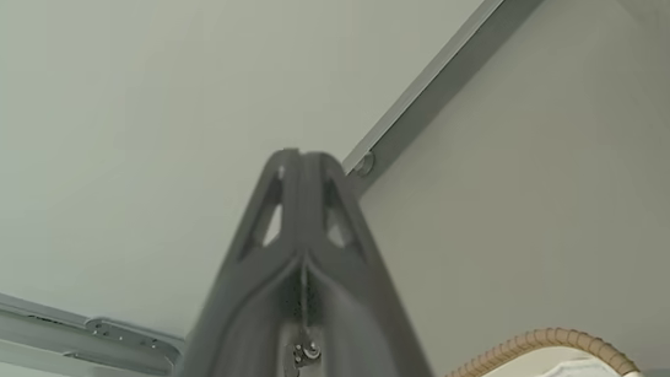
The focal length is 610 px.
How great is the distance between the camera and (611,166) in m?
0.587

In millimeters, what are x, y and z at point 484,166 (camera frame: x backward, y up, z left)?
(-715, 27, -171)

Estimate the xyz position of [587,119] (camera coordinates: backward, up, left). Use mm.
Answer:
(-624, 70, -253)

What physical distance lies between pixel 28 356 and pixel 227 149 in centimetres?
36.5

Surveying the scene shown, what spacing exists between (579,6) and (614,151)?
7.43 inches

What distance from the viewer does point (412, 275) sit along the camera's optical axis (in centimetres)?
74.9

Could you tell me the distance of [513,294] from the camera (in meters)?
0.629

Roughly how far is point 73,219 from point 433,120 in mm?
493

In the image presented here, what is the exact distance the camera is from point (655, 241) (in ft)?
1.757

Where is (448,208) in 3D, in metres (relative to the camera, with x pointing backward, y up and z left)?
(-0.739, -0.022, -0.134)

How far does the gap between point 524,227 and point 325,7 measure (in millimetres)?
312

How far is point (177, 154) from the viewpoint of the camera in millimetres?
734

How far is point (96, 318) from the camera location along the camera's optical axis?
2.943 ft

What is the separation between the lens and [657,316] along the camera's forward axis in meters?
0.516

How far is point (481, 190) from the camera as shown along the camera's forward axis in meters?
0.705

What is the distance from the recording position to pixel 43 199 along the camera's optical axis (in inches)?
28.92

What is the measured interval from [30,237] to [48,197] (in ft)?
0.249
